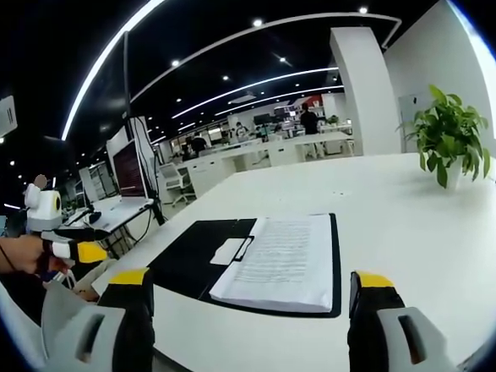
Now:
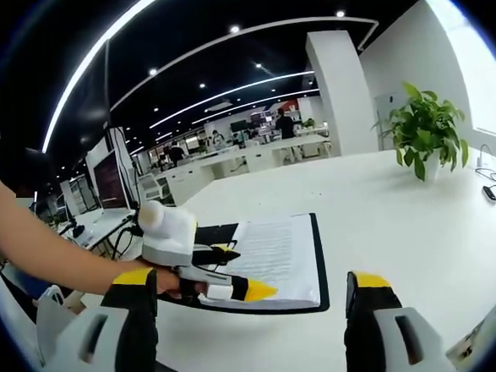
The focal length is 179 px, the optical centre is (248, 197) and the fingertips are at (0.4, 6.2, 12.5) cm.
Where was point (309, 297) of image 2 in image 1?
[321, 302]
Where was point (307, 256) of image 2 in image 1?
[324, 258]
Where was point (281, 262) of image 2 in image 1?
[297, 263]
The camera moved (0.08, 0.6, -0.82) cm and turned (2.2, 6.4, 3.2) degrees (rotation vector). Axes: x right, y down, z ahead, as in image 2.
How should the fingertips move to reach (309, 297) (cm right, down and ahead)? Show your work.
Same point in image 1: (321, 302)
Lens distortion: too large to triangulate
Estimated depth ≈ 23.2 cm
Right of the camera ≈ 9.4 cm
Down from the camera ≈ 15.4 cm
Offset = (right, down, depth) - fingertips = (9.4, 15.4, 23.2) - (0.4, 6.2, 12.5) = (9.0, 9.2, 10.7) cm
Between the fingers? no
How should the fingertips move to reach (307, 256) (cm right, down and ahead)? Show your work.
Same point in image 1: (324, 258)
Lens distortion: too large to triangulate
Estimated depth ≈ 32.5 cm
Right of the camera ≈ 11.7 cm
Down from the camera ≈ 11.7 cm
Offset = (right, down, depth) - fingertips = (11.7, 11.7, 32.5) - (0.4, 6.2, 12.5) = (11.3, 5.5, 20.0) cm
Between the fingers? no
